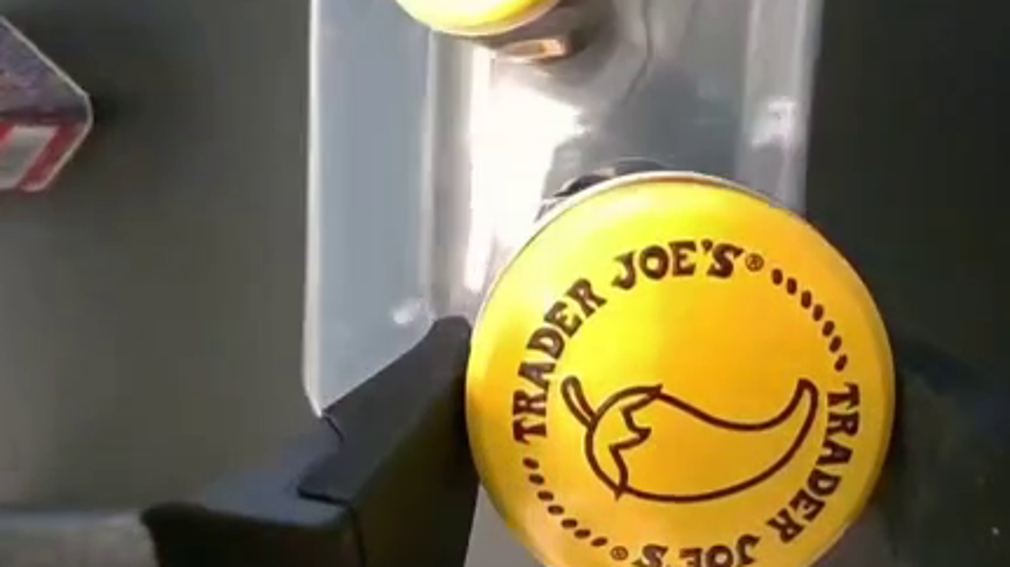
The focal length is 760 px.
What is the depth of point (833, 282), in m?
0.08
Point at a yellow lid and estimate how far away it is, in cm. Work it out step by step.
Pixel: (683, 369)
Edge pixels: (526, 545), (828, 243)
Apparent size = √((828 - 526)² + (545 - 243)²) = 427 px
Real size ≈ 4.7 cm
Depth = focal length × real size / apparent size = 760 × 4.7 / 427 = 8.4 cm
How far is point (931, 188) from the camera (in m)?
0.28
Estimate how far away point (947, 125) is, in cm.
27.3
